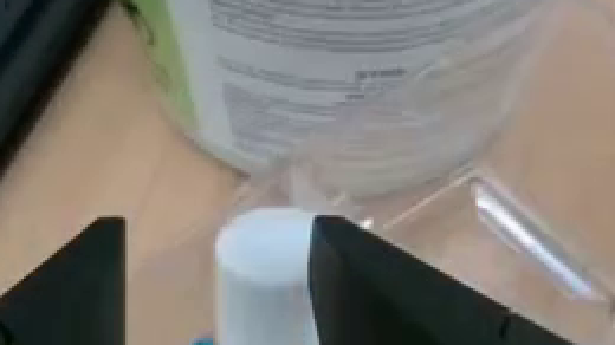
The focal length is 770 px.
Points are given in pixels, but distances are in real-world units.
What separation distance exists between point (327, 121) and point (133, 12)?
0.162ft

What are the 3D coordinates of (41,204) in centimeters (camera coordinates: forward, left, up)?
(20.7, 7.4, -0.9)

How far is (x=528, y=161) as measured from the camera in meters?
0.21

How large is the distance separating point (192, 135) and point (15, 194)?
0.178 ft

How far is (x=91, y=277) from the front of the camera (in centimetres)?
8.2

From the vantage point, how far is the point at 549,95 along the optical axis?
219mm

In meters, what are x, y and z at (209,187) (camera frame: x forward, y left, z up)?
(0.209, 0.027, -0.004)

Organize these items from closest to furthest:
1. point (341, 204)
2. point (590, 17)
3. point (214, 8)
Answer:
1. point (214, 8)
2. point (341, 204)
3. point (590, 17)

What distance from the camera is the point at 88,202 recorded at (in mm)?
207

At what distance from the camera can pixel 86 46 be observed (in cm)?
22.5

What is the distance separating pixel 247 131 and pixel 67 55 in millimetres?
80

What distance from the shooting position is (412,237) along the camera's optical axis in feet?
0.67

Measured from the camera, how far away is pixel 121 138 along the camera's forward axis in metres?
0.21

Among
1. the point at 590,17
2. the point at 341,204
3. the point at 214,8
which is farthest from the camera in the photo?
the point at 590,17

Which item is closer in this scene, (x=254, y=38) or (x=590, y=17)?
(x=254, y=38)

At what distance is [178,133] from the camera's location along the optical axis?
0.21 meters

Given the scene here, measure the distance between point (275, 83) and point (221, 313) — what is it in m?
0.05

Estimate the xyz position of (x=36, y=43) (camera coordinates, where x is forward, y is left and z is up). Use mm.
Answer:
(208, 77, 37)

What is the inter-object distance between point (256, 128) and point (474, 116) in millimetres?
48

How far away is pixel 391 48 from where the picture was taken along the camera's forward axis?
0.455ft

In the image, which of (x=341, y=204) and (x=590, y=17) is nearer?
(x=341, y=204)

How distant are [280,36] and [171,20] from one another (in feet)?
0.08
